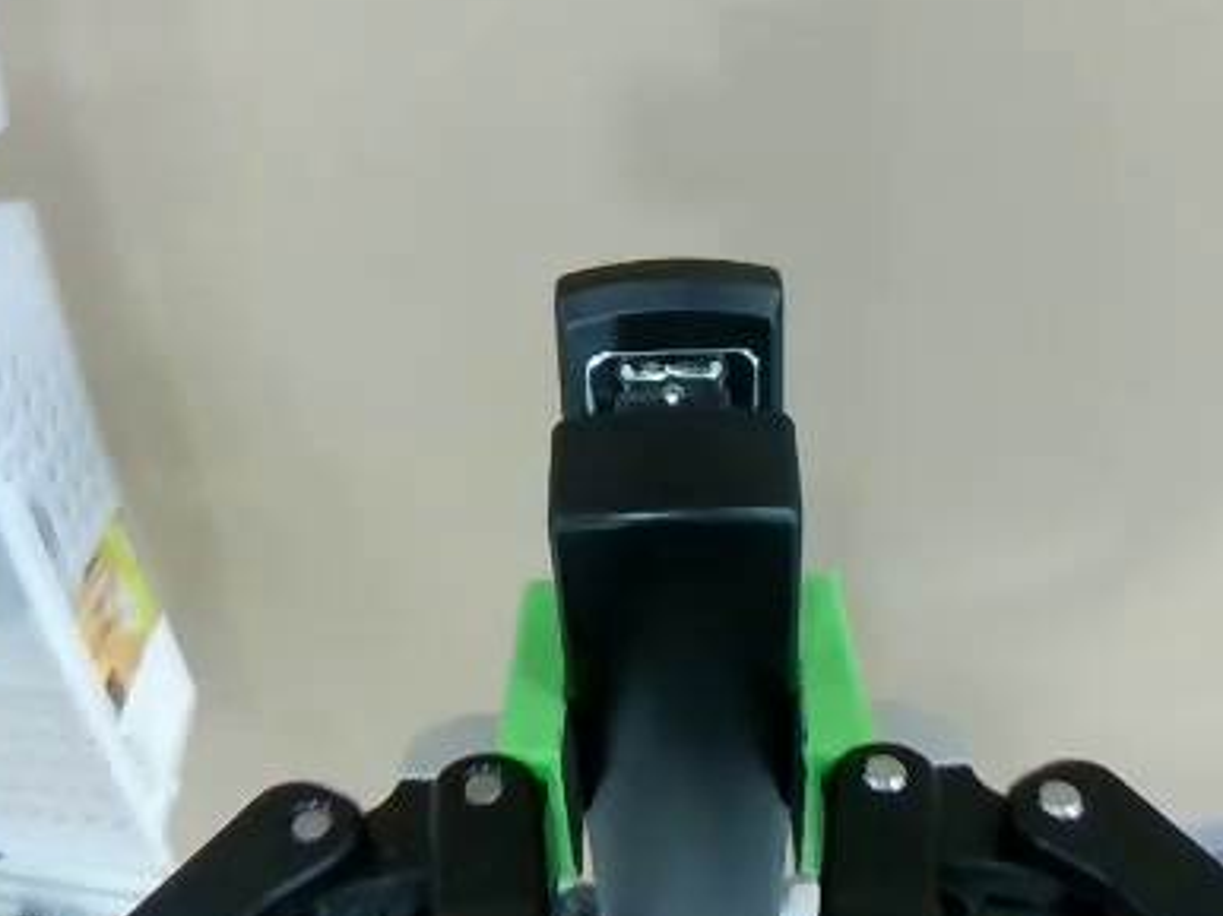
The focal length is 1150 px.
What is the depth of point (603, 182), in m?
0.297
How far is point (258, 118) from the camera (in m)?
0.287
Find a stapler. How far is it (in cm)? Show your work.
Location: (670, 594)
Opposite edges: (562, 626), (799, 618)
Apparent span = sqrt((799 - 562)^2 + (626 - 618)^2) = 237 px
Actual span: about 2.4 cm
Depth = focal length * actual span / apparent span = 1150 * 2.4 / 237 = 11.6 cm
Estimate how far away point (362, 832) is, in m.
0.094
